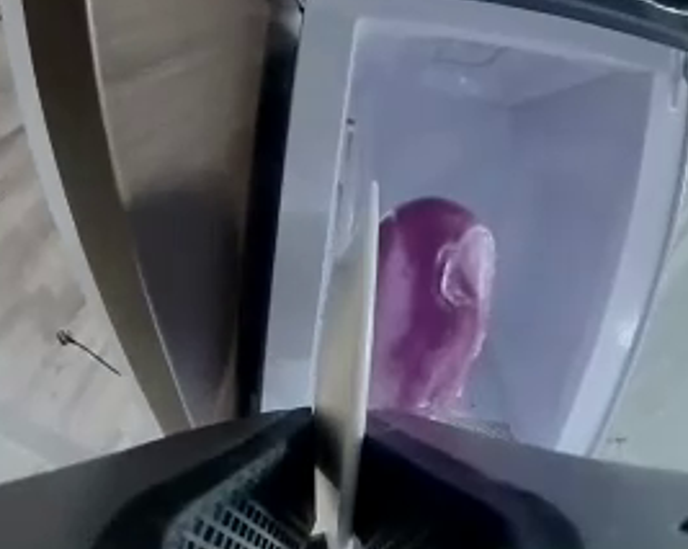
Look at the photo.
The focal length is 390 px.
How far into the scene is point (153, 341), counting from the camera, in millimetres? Number only. Answer: 148
Out of point (184, 181) and point (655, 431), which is closer in? Answer: point (184, 181)
is point (617, 199) nearer to camera compared to point (37, 186)
Reply YES or NO. Answer: YES.
